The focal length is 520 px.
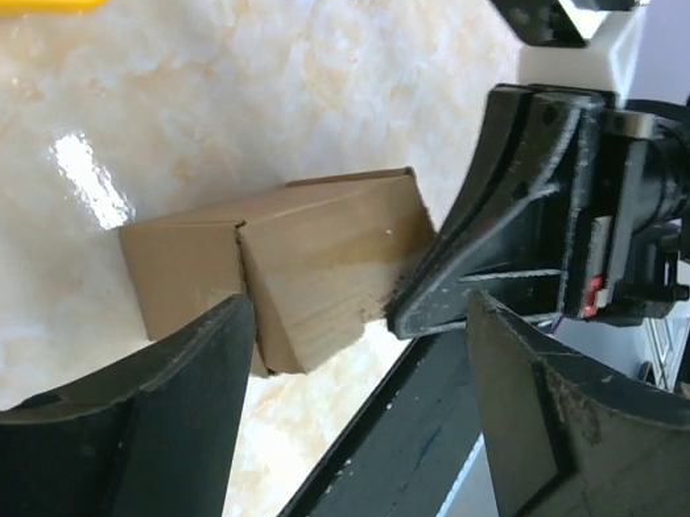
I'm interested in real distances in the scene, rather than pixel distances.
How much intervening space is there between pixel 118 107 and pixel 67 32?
39mm

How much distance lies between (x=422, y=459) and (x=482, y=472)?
105mm

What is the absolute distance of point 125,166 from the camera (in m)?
0.258

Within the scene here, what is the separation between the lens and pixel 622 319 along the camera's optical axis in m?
0.437

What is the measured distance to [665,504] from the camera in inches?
2.21

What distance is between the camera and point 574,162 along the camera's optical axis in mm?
209

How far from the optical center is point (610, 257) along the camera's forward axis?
22.5cm

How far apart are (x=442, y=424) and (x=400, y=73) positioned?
29.6 cm

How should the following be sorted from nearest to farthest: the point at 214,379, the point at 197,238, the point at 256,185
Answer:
the point at 214,379
the point at 197,238
the point at 256,185

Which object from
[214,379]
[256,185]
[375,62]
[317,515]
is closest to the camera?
[214,379]

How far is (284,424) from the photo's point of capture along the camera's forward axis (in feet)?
1.083

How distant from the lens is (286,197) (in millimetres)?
258

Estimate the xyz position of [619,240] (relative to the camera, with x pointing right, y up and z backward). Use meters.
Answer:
(0.120, 0.008, -0.221)

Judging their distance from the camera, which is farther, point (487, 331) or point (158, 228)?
point (158, 228)

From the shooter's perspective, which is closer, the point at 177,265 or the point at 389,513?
the point at 177,265

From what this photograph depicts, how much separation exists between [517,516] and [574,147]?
0.156 meters

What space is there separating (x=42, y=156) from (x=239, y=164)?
0.343ft

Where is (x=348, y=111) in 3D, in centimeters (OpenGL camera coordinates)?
(0.3, 10.7, -37.1)

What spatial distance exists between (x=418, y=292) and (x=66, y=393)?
15.9 cm

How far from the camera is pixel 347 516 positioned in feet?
1.197

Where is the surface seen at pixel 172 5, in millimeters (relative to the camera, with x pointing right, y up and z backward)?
(-93, 137, -274)

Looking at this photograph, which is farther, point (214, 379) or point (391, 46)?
point (391, 46)

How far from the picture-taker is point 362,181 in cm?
25.6
